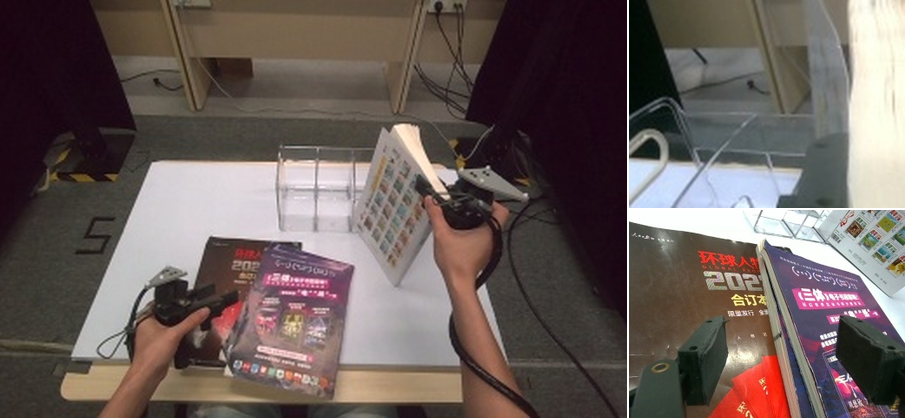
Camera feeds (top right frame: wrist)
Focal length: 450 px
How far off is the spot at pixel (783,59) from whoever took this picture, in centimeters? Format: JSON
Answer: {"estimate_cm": 185.3}
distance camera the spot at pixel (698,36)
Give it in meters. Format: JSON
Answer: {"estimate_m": 1.928}
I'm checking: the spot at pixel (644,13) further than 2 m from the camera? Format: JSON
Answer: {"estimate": false}
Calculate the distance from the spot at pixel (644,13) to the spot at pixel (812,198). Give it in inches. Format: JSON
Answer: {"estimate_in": 59.3}
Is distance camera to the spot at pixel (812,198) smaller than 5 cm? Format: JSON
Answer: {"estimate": false}
